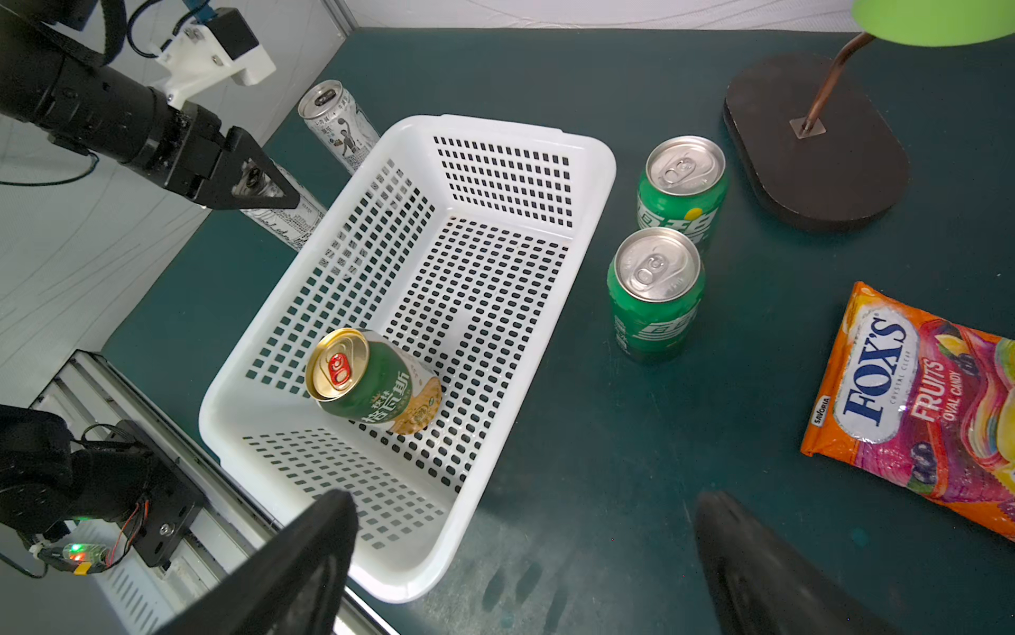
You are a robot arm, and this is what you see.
Someone told to hand over the right one of the green can at [657, 274] and the silver-white printed can at [333, 115], as seen in this photo, gives the green can at [657, 274]. Was that wrong? Answer: no
If the photo were a map with north at the top, would the silver-white printed can at [333, 115] be south of the green can at [657, 274]? Answer: no
If a divider were set up midway between the gold-topped can at [368, 384] and the green can at [657, 274], which compartment would the green can at [657, 274] end up in, from the camera's view: right or left? Answer: right
Suppose a cable pulls the silver-white printed can at [333, 115] and the green can at [657, 274] toward the lens at the same speed. Does the green can at [657, 274] arrive first? Answer: yes
If they were matching objects, which would take up more pixels in this wrist-camera shot, the green can at [657, 274] or the silver-white printed can at [333, 115]? Answer: the green can
If the gripper ignored the item closer to the image's bottom edge, which of the silver-white printed can at [333, 115] or the gold-topped can at [368, 384] would it pick? Answer: the silver-white printed can
